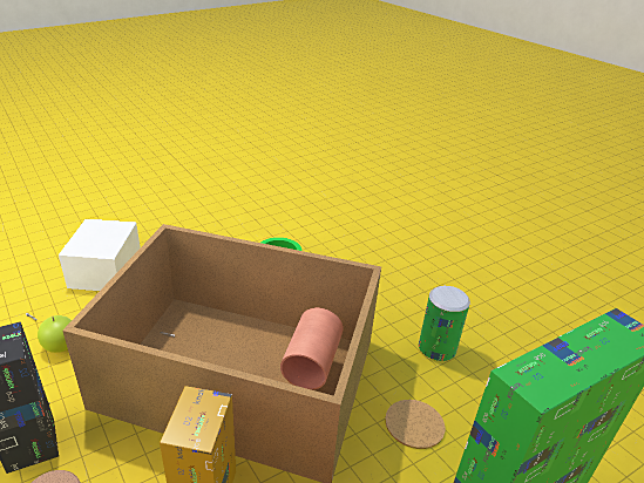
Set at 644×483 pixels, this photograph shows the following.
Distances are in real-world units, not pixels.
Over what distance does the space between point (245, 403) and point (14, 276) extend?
2.222ft

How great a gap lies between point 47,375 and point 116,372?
215 millimetres

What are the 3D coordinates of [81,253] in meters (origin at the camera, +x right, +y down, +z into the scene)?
(-0.471, 0.024, 1.040)

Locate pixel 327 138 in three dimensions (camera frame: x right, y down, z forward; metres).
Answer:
(0.014, -0.324, 1.767)

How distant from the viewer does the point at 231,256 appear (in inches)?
38.34

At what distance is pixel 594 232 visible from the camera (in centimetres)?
137.6

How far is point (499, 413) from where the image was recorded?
1.850 ft

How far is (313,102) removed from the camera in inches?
80.13

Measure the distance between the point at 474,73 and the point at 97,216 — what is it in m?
1.723

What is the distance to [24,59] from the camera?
235.6 centimetres

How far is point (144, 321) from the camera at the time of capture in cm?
96.3

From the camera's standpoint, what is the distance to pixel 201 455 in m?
0.614

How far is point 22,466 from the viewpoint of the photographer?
74.2 cm

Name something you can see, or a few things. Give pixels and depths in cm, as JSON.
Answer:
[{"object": "can", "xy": [443, 322], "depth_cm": 93.3}, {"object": "box", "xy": [200, 456], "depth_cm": 61.6}, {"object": "coaster", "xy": [414, 423], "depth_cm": 86.4}]

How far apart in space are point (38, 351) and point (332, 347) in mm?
523
